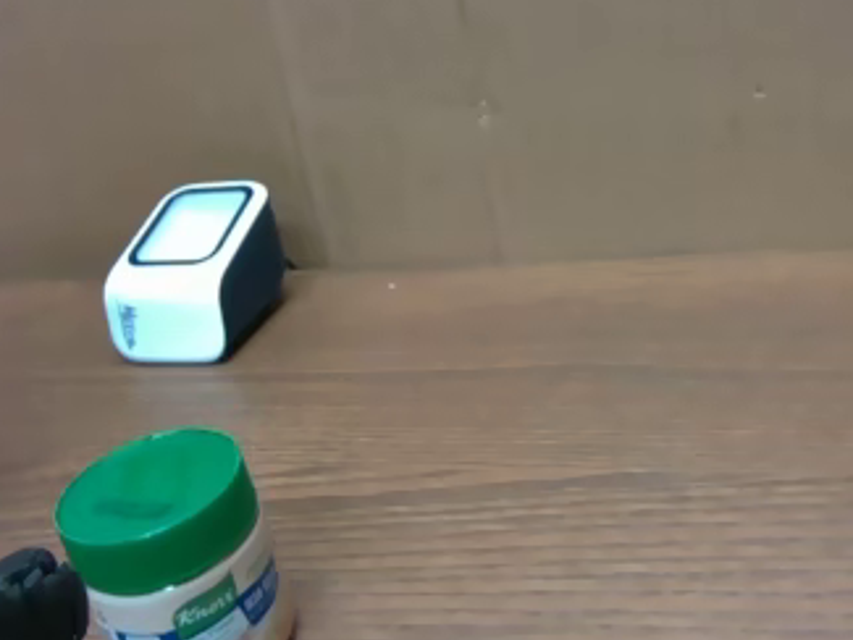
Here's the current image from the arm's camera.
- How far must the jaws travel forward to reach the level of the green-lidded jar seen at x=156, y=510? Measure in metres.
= 0.161
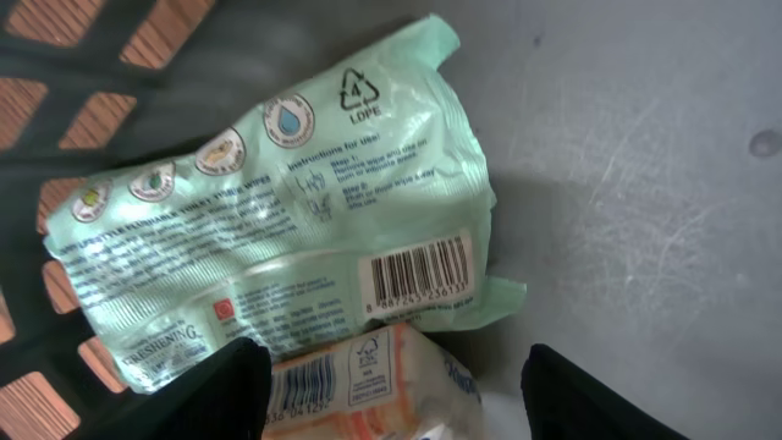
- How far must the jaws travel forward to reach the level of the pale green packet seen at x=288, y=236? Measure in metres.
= 0.019
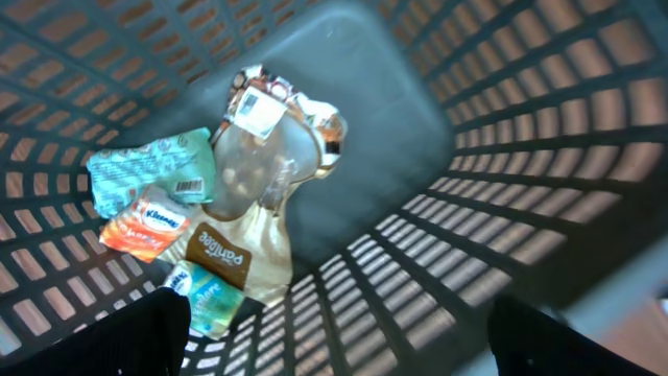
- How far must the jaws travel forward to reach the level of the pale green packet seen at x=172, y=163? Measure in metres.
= 0.241
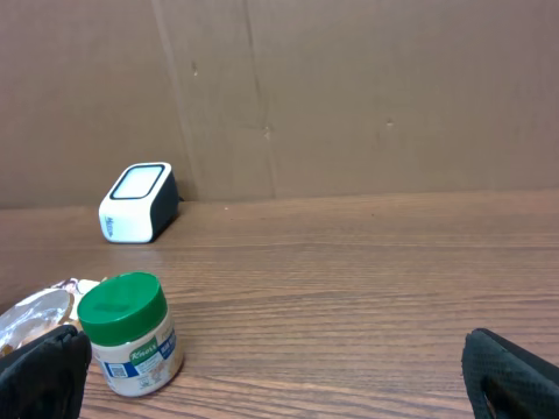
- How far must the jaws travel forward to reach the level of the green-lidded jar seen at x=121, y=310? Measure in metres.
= 0.158
